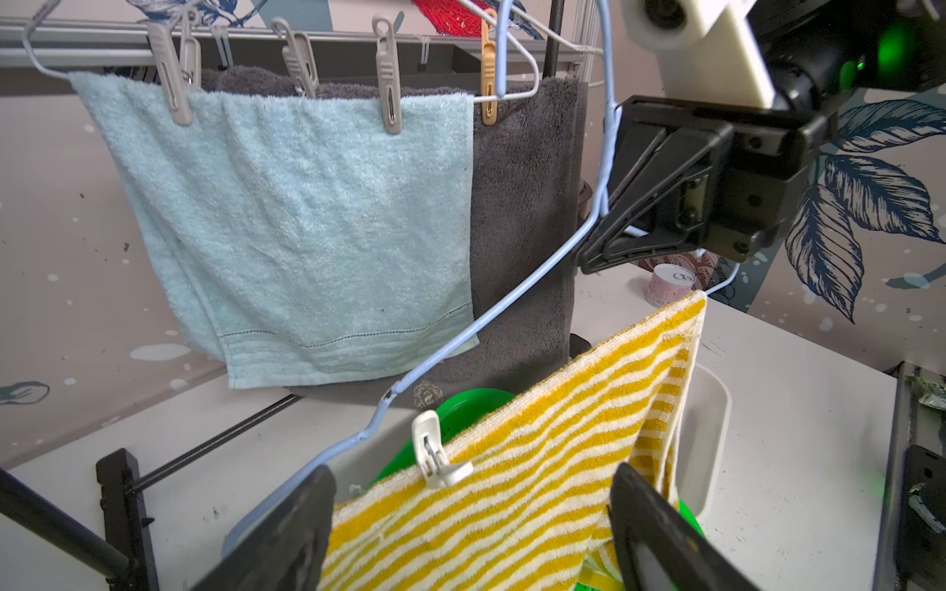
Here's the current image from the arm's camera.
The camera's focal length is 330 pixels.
Q1. Does the light blue towel at [303, 216] span more than 13 centimetres in width? True or false?
A1. true

Q2. Tell me whether the light blue towel at [303, 216] has to head closer to the camera or farther from the camera to reach the whitish clothespin at [441, 475].
A2. closer

Q3. Answer down or up: on screen, which way is the whitish clothespin at [441, 475] from the white plastic clothespin at [297, 52]?
A3. down

Q4. Moving the light blue towel at [303, 216] toward the white plastic clothespin at [297, 52]: up or down, as seen in the picture?
A4. up

Q5. hey, quick one: if someone slid the whitish clothespin at [441, 475] over to the white plastic clothespin at [297, 52], would it be getting closer to the camera or farther from it?
A5. farther

Q6. which direction in depth does the whitish clothespin at [441, 475] travel to get to the dark grey towel at [527, 150]: farther from the camera or closer to it?
A6. farther

Q7. If the robot picked up the light blue towel at [303, 216], would it need to carry it left or right to reach the dark grey towel at [527, 150]?
A7. right

